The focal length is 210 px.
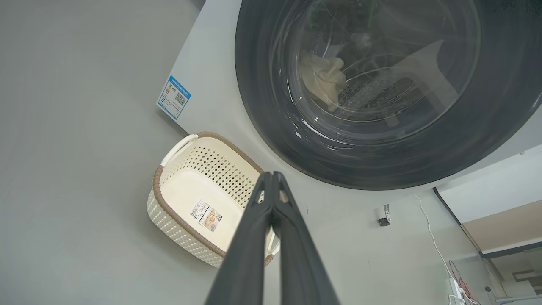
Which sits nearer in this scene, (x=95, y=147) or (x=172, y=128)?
(x=95, y=147)

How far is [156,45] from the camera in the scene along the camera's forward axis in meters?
0.749

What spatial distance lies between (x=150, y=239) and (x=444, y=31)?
0.662 metres

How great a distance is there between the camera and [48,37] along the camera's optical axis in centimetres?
50.3

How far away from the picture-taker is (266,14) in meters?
0.343

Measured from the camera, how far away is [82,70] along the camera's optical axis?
1.712ft

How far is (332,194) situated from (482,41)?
408mm

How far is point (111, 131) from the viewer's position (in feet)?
1.623

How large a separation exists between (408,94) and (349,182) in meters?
0.210

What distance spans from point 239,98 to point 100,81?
39.2cm

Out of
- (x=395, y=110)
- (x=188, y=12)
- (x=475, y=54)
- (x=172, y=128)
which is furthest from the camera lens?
(x=188, y=12)

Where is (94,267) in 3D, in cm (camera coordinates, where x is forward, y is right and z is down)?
(35.5, -31.2, 21.4)

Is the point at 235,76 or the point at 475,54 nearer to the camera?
the point at 475,54

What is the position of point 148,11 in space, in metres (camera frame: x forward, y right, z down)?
(0.816, -0.489, -0.551)

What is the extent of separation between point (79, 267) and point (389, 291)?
1.151 m

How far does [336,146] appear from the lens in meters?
0.448

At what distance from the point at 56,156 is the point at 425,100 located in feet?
2.381

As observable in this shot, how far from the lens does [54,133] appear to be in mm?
417

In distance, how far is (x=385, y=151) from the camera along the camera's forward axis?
410 millimetres

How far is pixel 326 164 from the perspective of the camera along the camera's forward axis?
1.480 feet

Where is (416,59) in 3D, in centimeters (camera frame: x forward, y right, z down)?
(35.6, 25.9, -15.5)

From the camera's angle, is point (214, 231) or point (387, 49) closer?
point (387, 49)

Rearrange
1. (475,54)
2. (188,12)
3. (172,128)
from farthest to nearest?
(188,12), (172,128), (475,54)
